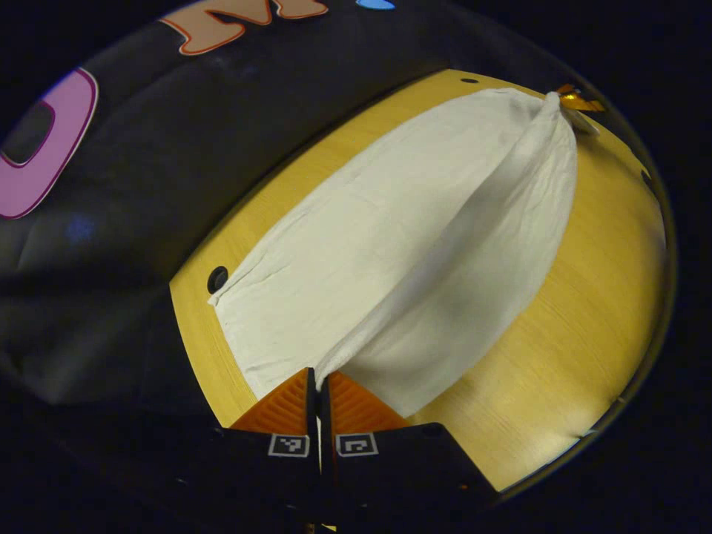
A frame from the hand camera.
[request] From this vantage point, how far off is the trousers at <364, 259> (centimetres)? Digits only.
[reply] 27.0
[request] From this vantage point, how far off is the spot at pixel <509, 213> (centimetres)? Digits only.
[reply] 21.7
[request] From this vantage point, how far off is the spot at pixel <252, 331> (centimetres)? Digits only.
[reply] 28.8
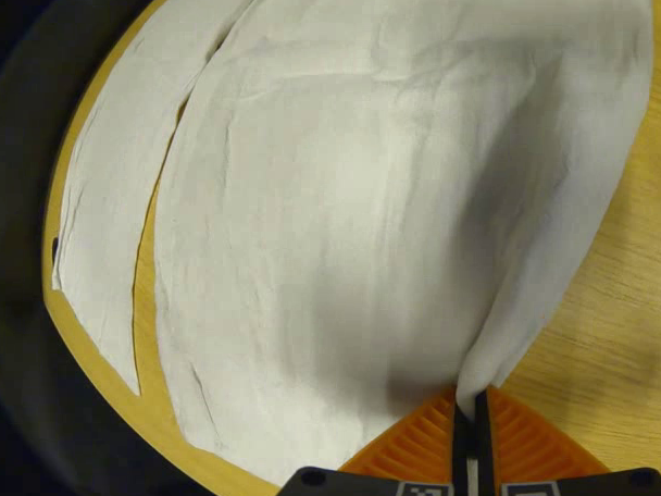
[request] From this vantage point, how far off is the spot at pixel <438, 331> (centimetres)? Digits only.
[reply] 12.8
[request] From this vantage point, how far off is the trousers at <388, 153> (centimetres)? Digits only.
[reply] 13.5
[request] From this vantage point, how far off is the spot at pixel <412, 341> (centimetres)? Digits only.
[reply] 13.3
